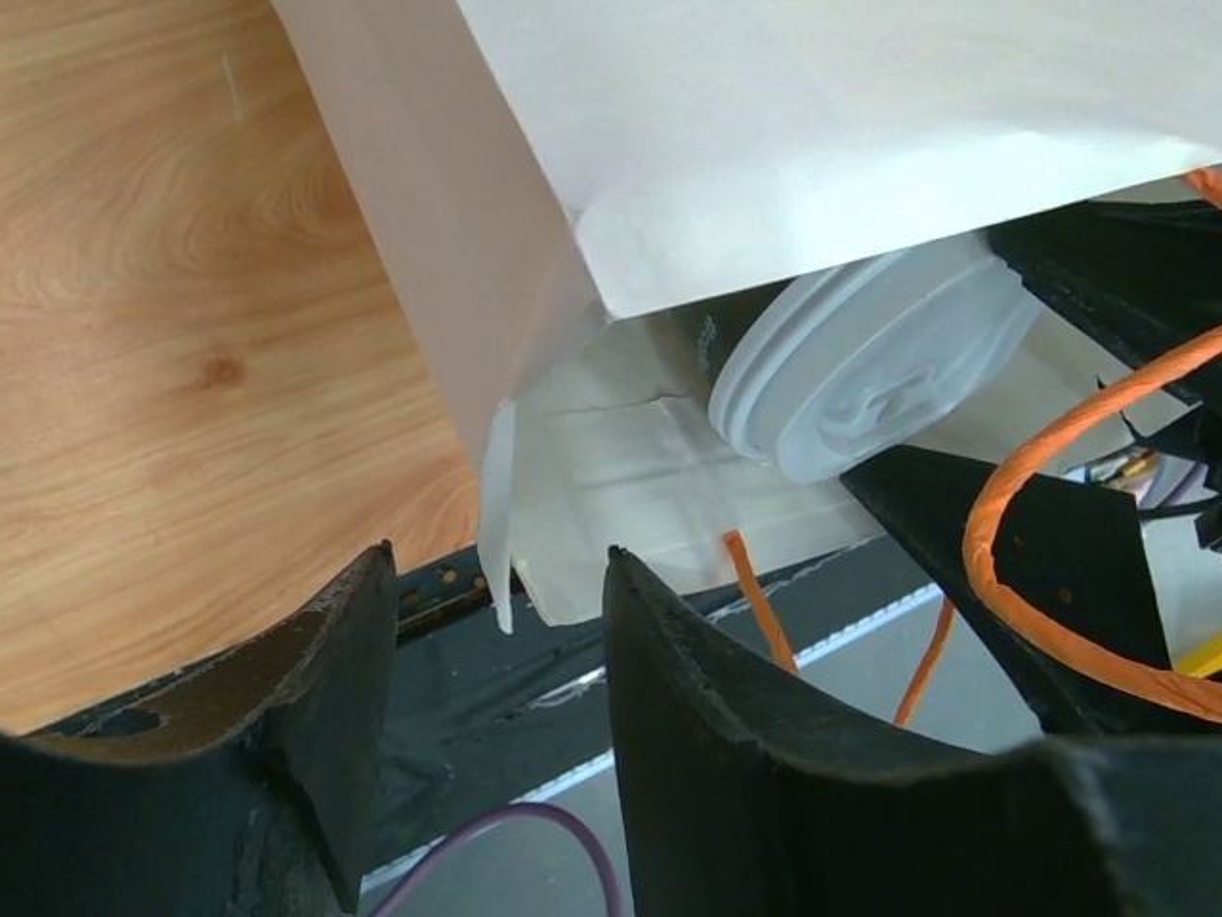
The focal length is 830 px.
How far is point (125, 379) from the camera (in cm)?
31.5
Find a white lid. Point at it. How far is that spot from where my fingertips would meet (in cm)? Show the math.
Where the fingertips would meet: at (499, 563), depth ≈ 14.9 cm
White lid: at (888, 333), depth ≈ 16.6 cm
Ahead = object depth - fingertip depth = 16.6 - 14.9 = 1.7 cm
Right of the fingertips ≈ 7.8 cm
Down from the fingertips ≈ -4.4 cm
Distance = √(ahead² + right² + down²) = √(1.7² + 7.8² + (-4.4)²) = 9.1 cm
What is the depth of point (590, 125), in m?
0.11
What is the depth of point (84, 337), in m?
0.31
